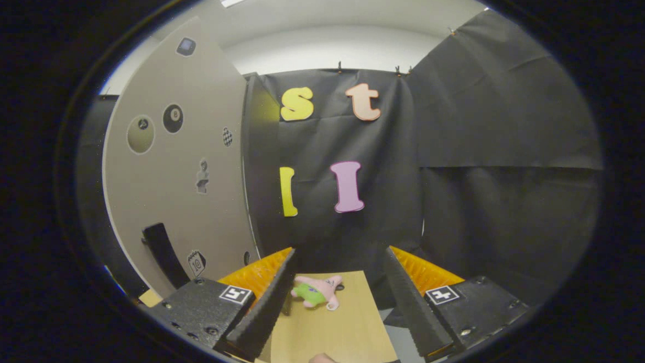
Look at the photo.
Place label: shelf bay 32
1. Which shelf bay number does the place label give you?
The label gives shelf bay 32.
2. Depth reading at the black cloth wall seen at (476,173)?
518 millimetres
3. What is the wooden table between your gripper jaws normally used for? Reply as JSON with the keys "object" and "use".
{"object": "wooden table", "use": "holding things up on a flat surface"}
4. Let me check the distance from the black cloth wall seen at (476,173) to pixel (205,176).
856 millimetres
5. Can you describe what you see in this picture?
Your two gripper jaws reach toward a wooden table with a pink and green soft toy on it, with colourful letters on a black cloth backdrop behind and a pale panel with stickers to the left.
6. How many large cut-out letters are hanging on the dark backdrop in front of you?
Four letters
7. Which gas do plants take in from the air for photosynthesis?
Carbon dioxide
